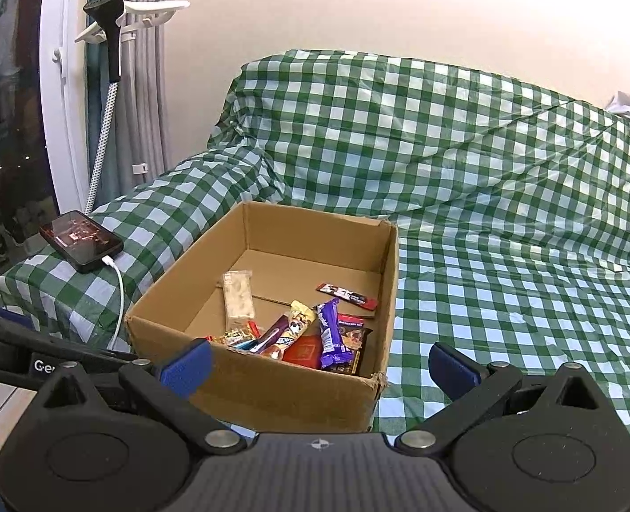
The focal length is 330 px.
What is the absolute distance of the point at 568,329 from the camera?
19.27 inches

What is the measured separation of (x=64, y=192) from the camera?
0.92 meters

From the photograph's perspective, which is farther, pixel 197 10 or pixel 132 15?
pixel 197 10

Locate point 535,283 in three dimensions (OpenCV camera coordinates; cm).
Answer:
(48.4, 5.8, 61.3)

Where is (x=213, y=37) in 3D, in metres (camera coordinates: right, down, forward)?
(-0.332, -0.716, 0.879)

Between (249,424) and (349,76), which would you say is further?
(349,76)

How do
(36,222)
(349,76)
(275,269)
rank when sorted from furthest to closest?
(36,222) → (349,76) → (275,269)

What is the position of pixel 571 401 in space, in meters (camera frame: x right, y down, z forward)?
(0.073, 0.041, 0.066)

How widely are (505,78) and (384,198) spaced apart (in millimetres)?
467

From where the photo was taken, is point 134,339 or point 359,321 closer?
point 134,339

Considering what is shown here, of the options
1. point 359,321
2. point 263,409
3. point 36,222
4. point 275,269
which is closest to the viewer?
point 263,409

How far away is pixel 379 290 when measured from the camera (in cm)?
54.6

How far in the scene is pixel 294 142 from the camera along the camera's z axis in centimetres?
80.2

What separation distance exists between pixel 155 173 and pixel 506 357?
3.780ft

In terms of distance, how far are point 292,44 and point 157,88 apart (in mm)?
494

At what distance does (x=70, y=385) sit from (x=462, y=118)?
85.2 cm

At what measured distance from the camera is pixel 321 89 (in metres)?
0.76

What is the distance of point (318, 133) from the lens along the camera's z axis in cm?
78.7

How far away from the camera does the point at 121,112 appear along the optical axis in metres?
0.77

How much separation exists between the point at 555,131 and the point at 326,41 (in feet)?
2.24

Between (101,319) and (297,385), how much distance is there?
0.784 feet

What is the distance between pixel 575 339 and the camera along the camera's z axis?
1.521ft

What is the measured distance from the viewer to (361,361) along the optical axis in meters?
0.39
